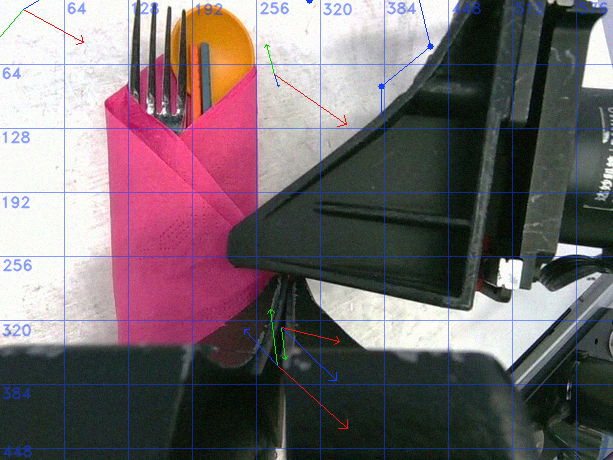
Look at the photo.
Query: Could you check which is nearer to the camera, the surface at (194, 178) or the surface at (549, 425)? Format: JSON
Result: {"result": "surface at (194, 178)"}
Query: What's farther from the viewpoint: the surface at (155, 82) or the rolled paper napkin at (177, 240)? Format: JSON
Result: {"result": "surface at (155, 82)"}
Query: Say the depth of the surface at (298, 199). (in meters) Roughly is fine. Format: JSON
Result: {"result_m": 0.13}
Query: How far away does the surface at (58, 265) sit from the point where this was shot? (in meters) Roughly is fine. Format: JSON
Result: {"result_m": 0.16}
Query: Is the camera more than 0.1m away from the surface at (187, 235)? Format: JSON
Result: {"result": true}
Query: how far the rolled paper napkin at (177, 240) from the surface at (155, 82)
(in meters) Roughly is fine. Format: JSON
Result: {"result_m": 0.08}
